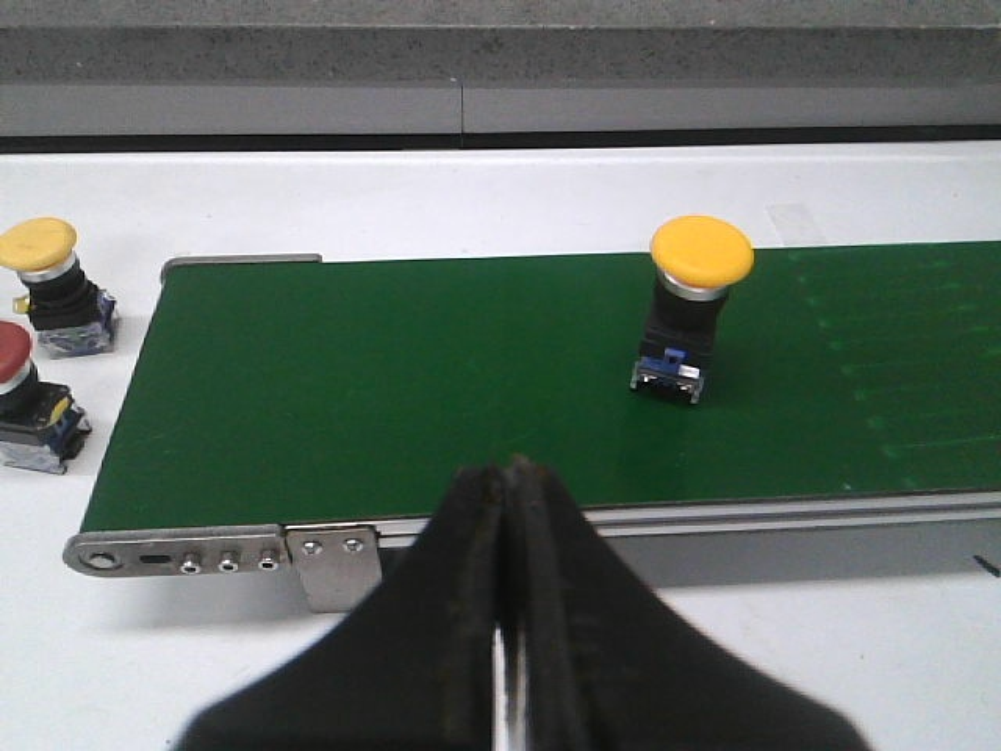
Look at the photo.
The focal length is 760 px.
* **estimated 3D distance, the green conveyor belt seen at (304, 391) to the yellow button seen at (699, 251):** 177 millimeters
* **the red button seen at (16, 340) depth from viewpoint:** 343 millimeters
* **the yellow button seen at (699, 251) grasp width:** 39 millimeters
